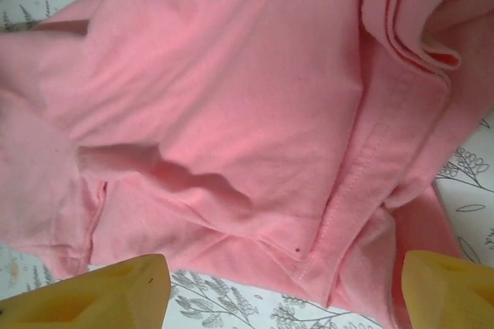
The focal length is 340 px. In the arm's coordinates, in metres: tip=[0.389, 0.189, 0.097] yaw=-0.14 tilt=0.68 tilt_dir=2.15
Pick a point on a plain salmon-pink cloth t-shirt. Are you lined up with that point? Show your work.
Plain salmon-pink cloth t-shirt: pixel (247, 110)
Spot straight below the gripper: (356, 223)
Offset right in the picture ≈ -0.054 m
Offset up in the picture ≈ 0.055 m
Picture right, in the arm's axes = (cos(yaw), sin(yaw)) = (cos(-0.14), sin(-0.14)) = (0.990, -0.140)
Picture up, in the arm's axes = (-sin(yaw), cos(yaw)) = (0.140, 0.990)
Move = offset right * picture right + offset up * picture up = -0.054 * (0.990, -0.140) + 0.055 * (0.140, 0.990) = (-0.046, 0.062) m
Goal = tip + move = (0.389, 0.189) + (-0.046, 0.062) = (0.343, 0.251) m
Length of the move = sqrt((-0.046)^2 + 0.062^2) = 0.077 m
Lined up (within 0.02 m)? 0.077 >= 0.02, so no
